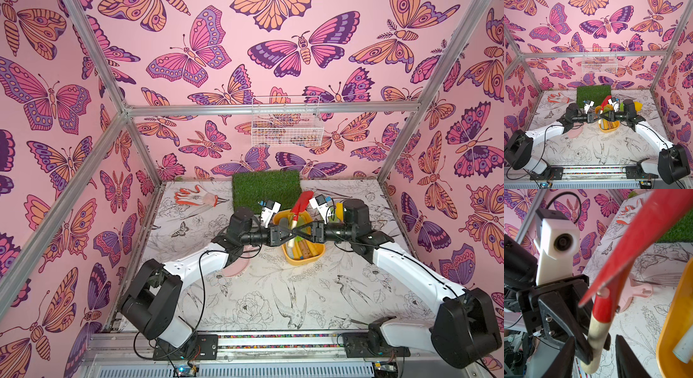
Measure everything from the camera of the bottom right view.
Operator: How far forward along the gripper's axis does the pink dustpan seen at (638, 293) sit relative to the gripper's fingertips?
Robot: 19.7cm ahead.
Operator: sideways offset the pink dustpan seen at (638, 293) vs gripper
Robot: About 12.1cm to the right, I think.
